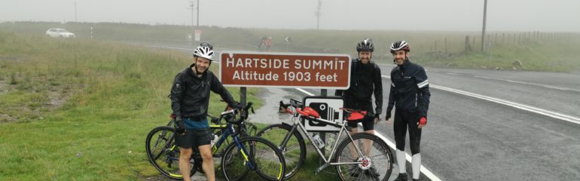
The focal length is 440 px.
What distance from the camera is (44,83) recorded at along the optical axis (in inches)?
521

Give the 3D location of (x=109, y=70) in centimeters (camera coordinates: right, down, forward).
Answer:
(-690, -76, 1694)

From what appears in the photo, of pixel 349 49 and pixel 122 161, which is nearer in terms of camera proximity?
pixel 122 161

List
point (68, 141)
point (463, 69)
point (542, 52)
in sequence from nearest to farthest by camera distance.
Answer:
point (68, 141), point (463, 69), point (542, 52)

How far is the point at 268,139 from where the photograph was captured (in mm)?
5320

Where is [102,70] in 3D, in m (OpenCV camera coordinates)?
(-7.11, -0.76, 16.81)

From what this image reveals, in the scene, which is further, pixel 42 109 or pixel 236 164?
pixel 42 109

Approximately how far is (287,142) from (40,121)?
567 centimetres

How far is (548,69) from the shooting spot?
91.9 ft

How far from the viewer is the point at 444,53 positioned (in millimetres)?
36812

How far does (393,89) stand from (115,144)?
429 centimetres

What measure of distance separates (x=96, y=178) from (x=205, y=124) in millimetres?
1548

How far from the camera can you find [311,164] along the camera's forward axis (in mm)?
6070

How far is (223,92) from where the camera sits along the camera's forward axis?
17.1ft

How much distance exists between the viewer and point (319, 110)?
229 inches

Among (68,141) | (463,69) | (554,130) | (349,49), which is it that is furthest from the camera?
(349,49)

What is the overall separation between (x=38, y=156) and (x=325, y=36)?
198ft

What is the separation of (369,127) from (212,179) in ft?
7.27

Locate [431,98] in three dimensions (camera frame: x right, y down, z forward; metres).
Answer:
(4.44, 0.25, 13.92)

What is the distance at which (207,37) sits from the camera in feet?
226

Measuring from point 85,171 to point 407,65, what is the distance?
418cm

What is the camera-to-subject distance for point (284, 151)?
5.47m

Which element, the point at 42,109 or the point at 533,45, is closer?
the point at 42,109
